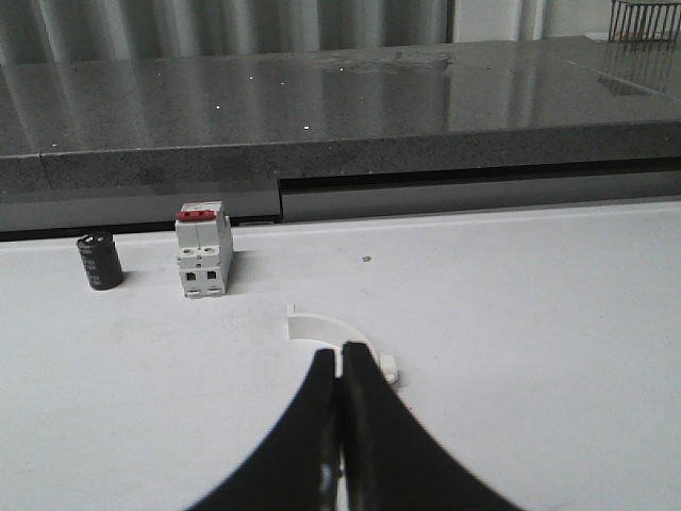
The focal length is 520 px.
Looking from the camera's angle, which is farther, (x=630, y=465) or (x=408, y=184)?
(x=408, y=184)

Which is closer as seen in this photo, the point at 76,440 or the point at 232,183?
the point at 76,440

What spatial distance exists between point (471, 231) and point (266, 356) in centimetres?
27.1

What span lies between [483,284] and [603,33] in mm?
891

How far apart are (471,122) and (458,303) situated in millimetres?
220

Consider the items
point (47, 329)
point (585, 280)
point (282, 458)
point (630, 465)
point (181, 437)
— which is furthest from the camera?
point (585, 280)

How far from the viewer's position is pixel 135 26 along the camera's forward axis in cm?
101.9

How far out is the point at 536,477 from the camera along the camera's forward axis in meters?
0.293

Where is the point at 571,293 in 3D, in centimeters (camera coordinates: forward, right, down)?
(44.8, 20.0, 4.3)

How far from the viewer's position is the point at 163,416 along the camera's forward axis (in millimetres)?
344

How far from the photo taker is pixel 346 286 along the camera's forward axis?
0.470m

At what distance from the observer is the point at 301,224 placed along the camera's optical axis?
0.587 m

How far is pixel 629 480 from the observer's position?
0.288m

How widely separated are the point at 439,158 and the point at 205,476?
0.375m

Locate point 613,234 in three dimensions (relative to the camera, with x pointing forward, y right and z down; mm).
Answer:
(535, 280, -9)

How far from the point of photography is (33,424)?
0.343 metres

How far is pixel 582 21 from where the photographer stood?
1.092 meters

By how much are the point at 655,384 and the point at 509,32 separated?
3.009ft

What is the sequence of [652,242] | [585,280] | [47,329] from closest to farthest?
[47,329], [585,280], [652,242]

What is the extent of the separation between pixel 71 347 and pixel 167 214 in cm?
20.2

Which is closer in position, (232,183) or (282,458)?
(282,458)

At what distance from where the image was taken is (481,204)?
1.982ft

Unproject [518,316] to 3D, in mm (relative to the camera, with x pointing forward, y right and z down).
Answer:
(421, 145, 59)
